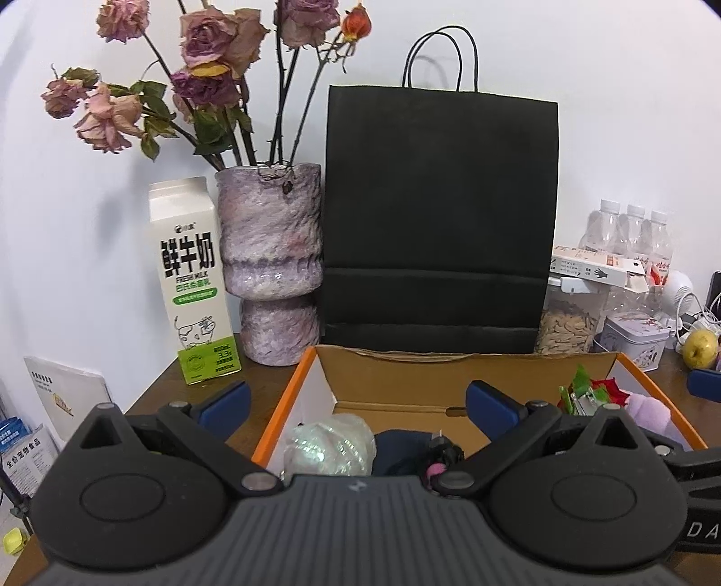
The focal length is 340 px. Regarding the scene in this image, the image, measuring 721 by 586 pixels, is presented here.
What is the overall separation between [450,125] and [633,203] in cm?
37.2

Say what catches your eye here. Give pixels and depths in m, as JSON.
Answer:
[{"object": "dark wooden table", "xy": [265, 383], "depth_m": 0.374}]

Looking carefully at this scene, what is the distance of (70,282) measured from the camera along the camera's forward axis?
522mm

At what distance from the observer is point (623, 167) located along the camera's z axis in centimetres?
38.2

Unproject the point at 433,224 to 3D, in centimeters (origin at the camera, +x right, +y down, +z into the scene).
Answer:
(7.7, -7.9, 33.8)

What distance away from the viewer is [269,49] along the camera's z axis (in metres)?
0.368

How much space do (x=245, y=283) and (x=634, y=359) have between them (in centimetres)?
50.6

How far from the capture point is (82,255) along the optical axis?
499 mm

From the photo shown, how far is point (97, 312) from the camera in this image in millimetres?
541

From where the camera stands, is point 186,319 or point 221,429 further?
point 186,319

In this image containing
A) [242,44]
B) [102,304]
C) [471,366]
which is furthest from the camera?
[102,304]

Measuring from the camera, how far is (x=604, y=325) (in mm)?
396

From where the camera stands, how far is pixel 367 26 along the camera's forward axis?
186 millimetres

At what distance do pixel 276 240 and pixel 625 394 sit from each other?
13.61 inches

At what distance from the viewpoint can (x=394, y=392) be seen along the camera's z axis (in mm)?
321

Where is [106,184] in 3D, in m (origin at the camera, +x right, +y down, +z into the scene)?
(-0.452, -0.207, 0.449)

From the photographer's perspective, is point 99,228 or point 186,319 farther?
point 99,228

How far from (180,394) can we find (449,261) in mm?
341
